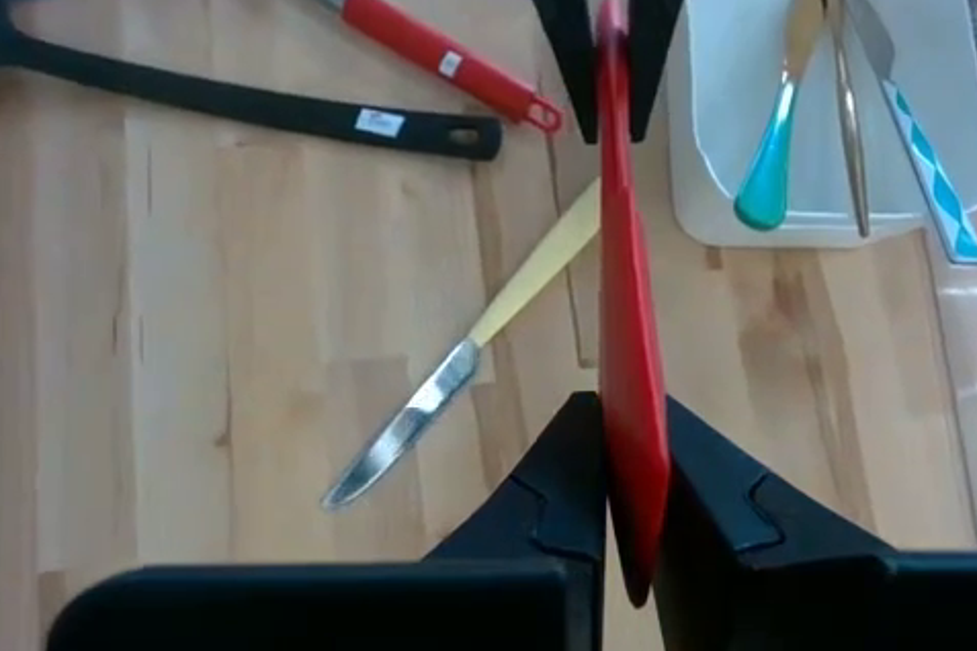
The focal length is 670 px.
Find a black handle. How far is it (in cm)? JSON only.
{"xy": [461, 136], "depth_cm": 36.0}
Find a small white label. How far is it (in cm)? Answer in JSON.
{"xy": [375, 121], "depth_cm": 35.4}
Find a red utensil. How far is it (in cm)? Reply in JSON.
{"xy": [367, 11], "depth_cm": 35.6}
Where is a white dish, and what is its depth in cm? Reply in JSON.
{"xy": [726, 60], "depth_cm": 38.4}
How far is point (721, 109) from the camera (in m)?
0.379
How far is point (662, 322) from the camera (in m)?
0.358
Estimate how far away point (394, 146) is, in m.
0.355
